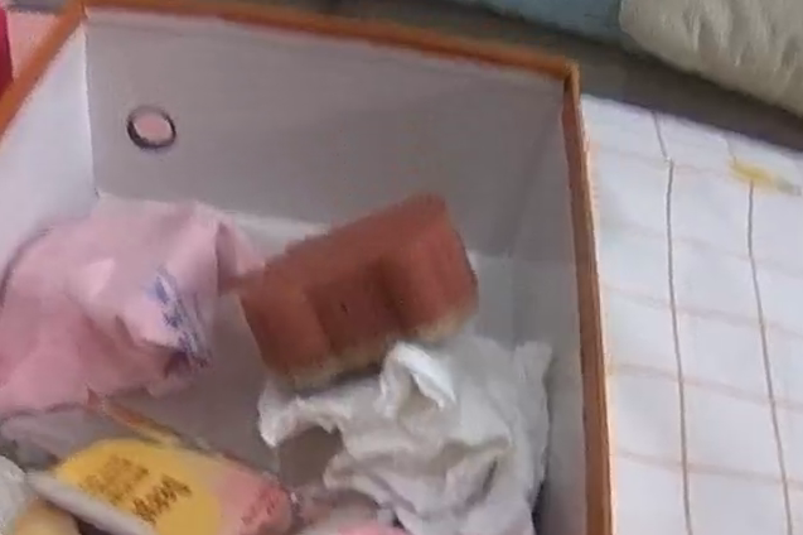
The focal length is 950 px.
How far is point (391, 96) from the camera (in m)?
0.394
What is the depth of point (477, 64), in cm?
37.9
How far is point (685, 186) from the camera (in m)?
0.526
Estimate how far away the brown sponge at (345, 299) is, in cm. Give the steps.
True size ~ 7.2 cm
Edges: (254, 336), (465, 252)
Size in the image = sqrt((465 - 254)**2 + (336 - 252)**2) = 227 px
Depth = focal length * true size / size in the image = 950 * 7.2 / 227 = 30.1 cm
